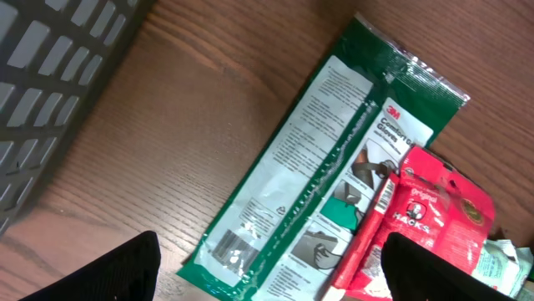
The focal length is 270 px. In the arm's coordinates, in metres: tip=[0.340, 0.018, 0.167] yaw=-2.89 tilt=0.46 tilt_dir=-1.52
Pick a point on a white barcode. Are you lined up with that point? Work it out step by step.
White barcode: pixel (234, 253)
Going straight down, the gripper lands at: (251, 185)
Offset right in the image: about -0.015 m
Offset up in the image: about -0.066 m
Image right, in the arm's axes = (cos(yaw), sin(yaw)) = (cos(-2.89), sin(-2.89)) = (-0.969, -0.249)
Image up, in the arm's axes = (-sin(yaw), cos(yaw)) = (0.249, -0.969)
Move = offset right * image right + offset up * image up = -0.015 * (-0.969, -0.249) + (-0.066) * (0.249, -0.969) = (-0.002, 0.068) m
Goal = tip + move = (0.340, 0.018) + (-0.002, 0.068) = (0.338, 0.086) m
Length of the move = sqrt((-0.002)^2 + 0.068^2) = 0.068 m
Lined up (within 0.02 m)? 0.068 >= 0.02, so no
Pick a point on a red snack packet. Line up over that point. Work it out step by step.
Red snack packet: pixel (440, 213)
Going straight down, the gripper lands at: (251, 185)
Offset right in the image: about 0.173 m
Offset up in the image: about -0.024 m
Image right, in the arm's axes = (cos(yaw), sin(yaw)) = (cos(-2.89), sin(-2.89)) = (-0.969, -0.249)
Image up, in the arm's axes = (-sin(yaw), cos(yaw)) = (0.249, -0.969)
Move = offset right * image right + offset up * image up = 0.173 * (-0.969, -0.249) + (-0.024) * (0.249, -0.969) = (-0.174, -0.020) m
Goal = tip + move = (0.340, 0.018) + (-0.174, -0.020) = (0.166, -0.002) m
Length of the move = sqrt((-0.174)^2 + (-0.020)^2) = 0.175 m
Lined up to begin with (within 0.02 m)? 0.175 >= 0.02, so no
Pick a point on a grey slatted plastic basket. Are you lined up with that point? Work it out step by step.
Grey slatted plastic basket: pixel (65, 37)
Going straight down, the gripper lands at: (251, 185)
Offset right in the image: about -0.113 m
Offset up in the image: about 0.098 m
Image right, in the arm's axes = (cos(yaw), sin(yaw)) = (cos(-2.89), sin(-2.89)) = (-0.969, -0.249)
Image up, in the arm's axes = (-sin(yaw), cos(yaw)) = (0.249, -0.969)
Move = offset right * image right + offset up * image up = -0.113 * (-0.969, -0.249) + 0.098 * (0.249, -0.969) = (0.134, -0.067) m
Goal = tip + move = (0.340, 0.018) + (0.134, -0.067) = (0.474, -0.049) m
Length of the move = sqrt(0.134^2 + (-0.067)^2) = 0.150 m
Lined up (within 0.02 m)? 0.150 >= 0.02, so no
